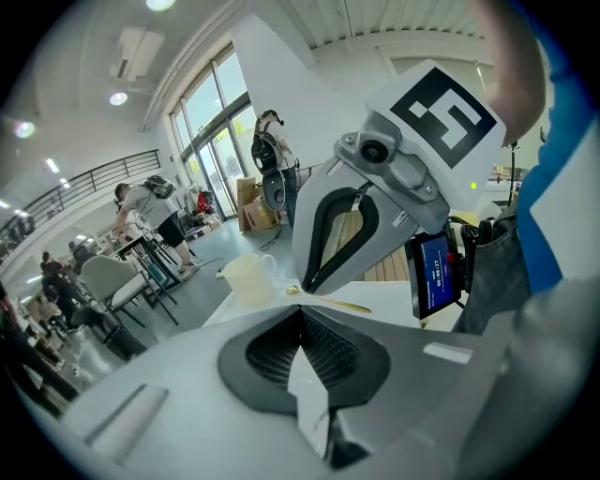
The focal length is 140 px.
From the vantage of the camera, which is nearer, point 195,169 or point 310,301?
point 310,301

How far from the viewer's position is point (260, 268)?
29.7 centimetres

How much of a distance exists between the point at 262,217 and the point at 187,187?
144.89 inches

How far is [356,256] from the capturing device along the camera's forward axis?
0.375 ft

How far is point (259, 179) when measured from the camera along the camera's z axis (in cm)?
313.5

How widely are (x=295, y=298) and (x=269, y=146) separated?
5.022 feet

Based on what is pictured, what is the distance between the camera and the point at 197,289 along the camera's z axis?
1269 mm

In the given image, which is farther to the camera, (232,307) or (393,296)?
(232,307)

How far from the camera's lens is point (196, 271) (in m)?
1.651

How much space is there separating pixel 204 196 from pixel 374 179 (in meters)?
4.476

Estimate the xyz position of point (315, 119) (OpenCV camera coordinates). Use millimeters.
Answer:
(258, -1851, 1869)

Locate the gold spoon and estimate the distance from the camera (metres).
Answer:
(331, 301), 0.265 metres

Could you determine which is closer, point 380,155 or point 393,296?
point 380,155

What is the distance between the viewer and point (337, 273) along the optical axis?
0.118 m

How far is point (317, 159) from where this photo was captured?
7.256 feet

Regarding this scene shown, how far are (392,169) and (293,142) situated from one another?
261.0cm

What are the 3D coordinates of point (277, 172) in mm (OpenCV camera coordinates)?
(-237, -698, 1488)

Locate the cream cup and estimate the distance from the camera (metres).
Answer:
[248, 278], 0.271 metres

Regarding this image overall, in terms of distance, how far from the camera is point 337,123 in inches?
70.79
